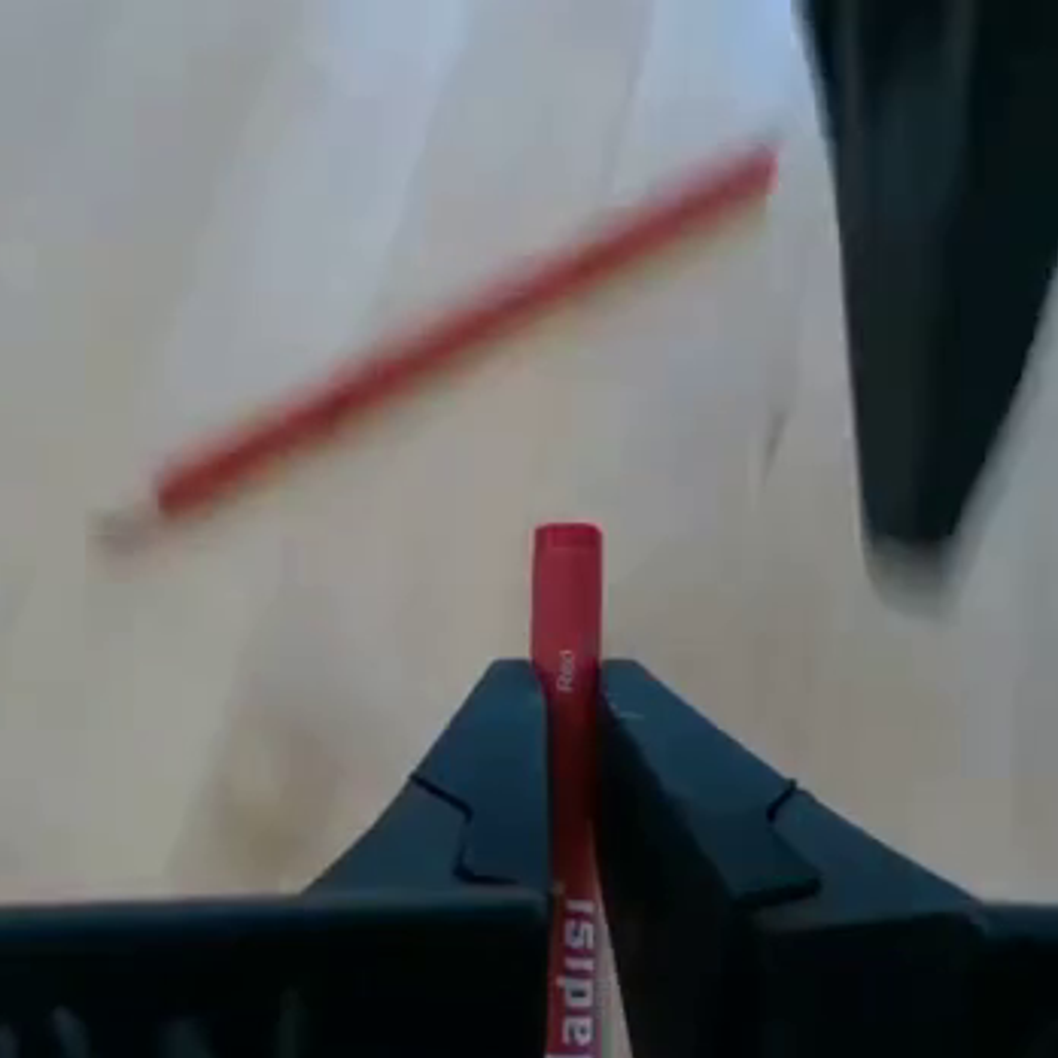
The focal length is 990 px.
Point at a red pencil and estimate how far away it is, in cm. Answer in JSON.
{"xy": [418, 354], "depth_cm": 21.3}
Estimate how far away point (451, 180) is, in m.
0.235
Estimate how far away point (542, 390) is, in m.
0.208
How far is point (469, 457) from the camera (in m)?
0.202
